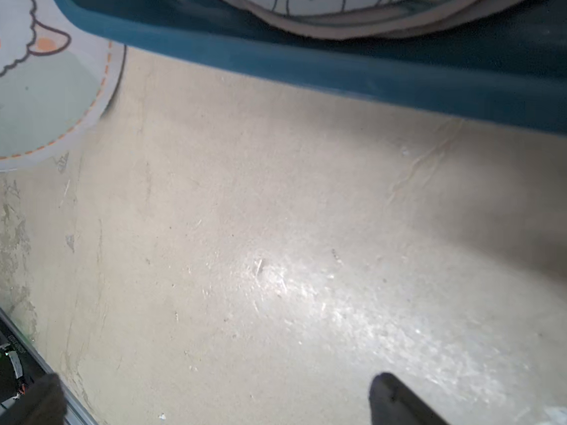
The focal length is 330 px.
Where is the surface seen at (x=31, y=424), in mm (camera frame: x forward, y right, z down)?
(69, -59, 47)

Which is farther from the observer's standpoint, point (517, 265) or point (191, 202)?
point (191, 202)

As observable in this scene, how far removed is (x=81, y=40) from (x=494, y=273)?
25.5 cm

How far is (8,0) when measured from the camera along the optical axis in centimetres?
17.6

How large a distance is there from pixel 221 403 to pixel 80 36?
25.1cm

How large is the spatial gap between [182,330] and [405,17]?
0.213 meters

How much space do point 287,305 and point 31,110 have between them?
214 millimetres

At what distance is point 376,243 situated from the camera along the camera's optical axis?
0.161 meters

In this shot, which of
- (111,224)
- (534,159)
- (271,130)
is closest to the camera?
(534,159)

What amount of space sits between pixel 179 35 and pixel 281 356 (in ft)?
0.538

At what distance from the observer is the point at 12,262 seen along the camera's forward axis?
0.379 meters

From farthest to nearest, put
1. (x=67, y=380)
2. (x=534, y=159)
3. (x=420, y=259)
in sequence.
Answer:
(x=67, y=380) > (x=420, y=259) > (x=534, y=159)

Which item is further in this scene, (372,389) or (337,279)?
(337,279)

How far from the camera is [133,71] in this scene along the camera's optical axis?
21.5 cm

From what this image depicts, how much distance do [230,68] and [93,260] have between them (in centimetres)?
25.6

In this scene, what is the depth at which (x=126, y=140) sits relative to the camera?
0.230 metres

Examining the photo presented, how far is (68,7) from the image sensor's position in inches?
4.79

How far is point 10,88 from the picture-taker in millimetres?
194

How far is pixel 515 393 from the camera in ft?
0.485

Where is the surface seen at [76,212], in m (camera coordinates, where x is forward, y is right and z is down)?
(0.281, -0.193, 0.000)

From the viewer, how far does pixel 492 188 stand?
0.457 ft

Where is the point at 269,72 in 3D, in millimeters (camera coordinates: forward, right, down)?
(88, -4, -34)

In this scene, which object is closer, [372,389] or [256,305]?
[372,389]
